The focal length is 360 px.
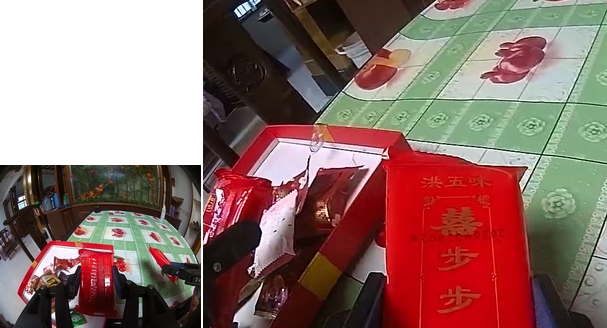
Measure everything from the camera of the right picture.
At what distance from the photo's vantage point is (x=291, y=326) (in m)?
0.21

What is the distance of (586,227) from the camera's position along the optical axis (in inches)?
7.26

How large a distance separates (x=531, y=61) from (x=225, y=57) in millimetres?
688

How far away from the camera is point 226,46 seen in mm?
724

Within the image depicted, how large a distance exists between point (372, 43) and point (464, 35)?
1504 millimetres

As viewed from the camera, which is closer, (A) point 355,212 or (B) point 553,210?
(B) point 553,210

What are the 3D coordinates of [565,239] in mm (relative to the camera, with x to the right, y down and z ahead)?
(92, 43, 187)

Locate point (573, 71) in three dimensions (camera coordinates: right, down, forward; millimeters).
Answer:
(148, -85, 286)

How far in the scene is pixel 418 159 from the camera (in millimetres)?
147

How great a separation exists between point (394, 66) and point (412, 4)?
1214 mm

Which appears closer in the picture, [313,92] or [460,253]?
[460,253]

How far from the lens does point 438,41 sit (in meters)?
0.47

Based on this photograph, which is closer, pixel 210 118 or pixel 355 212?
pixel 355 212

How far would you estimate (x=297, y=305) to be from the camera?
21.7cm

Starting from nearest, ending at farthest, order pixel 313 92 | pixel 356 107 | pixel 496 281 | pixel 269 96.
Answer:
pixel 496 281, pixel 356 107, pixel 269 96, pixel 313 92

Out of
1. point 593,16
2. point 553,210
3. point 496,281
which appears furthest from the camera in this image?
point 593,16

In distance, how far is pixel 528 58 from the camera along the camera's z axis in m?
0.34

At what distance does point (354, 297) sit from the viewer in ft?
0.78

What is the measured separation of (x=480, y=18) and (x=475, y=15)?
0.02 m

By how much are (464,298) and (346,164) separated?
24.8 cm

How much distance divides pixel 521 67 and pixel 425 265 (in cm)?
27.4

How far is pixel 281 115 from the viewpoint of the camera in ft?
2.66

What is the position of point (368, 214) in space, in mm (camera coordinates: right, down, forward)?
(-27, 37, 258)
